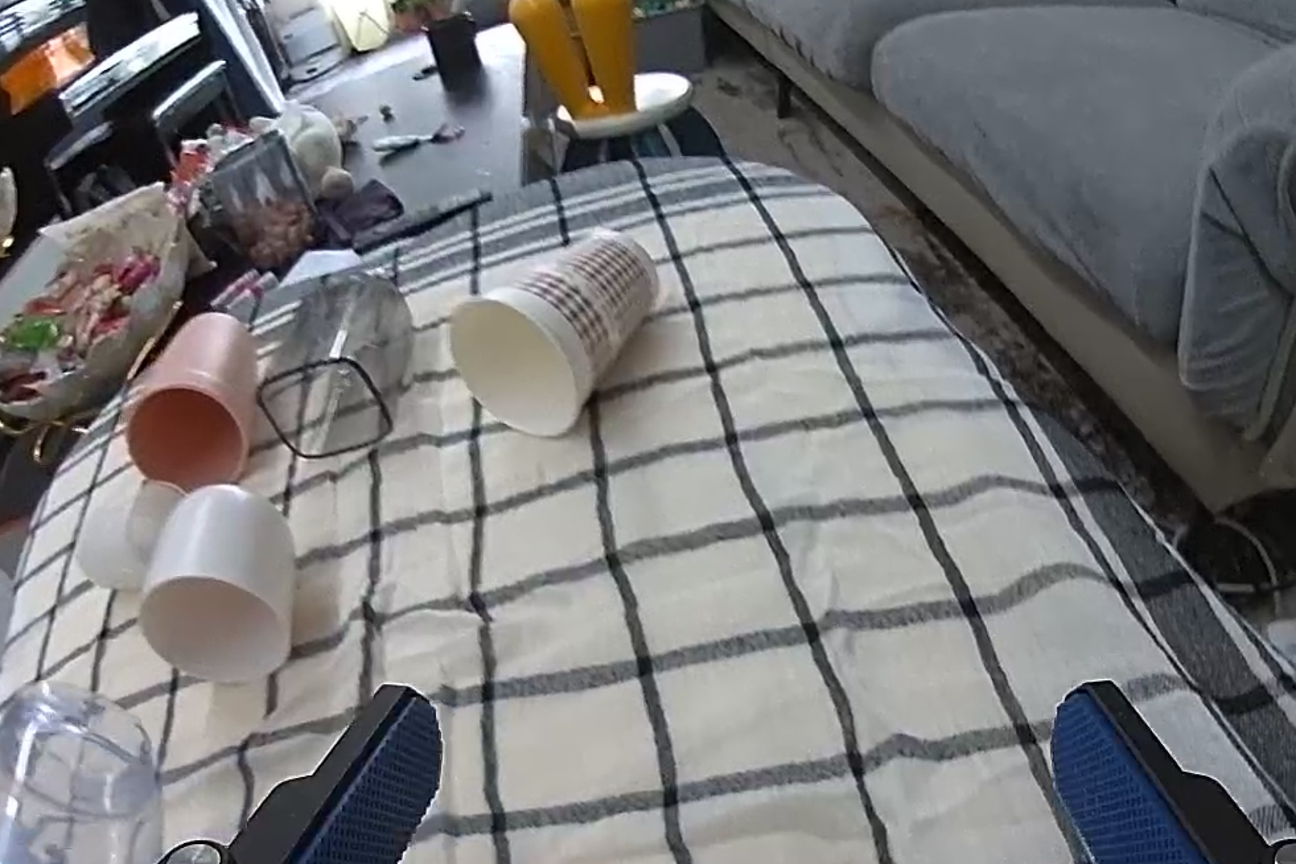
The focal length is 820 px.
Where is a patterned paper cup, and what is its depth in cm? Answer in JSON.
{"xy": [538, 344], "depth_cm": 33.3}
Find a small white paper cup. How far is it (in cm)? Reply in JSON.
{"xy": [216, 612], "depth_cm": 26.7}
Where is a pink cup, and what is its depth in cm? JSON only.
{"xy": [193, 410], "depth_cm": 37.6}
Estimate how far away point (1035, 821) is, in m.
0.212
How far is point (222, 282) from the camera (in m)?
0.779
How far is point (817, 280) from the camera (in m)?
0.422
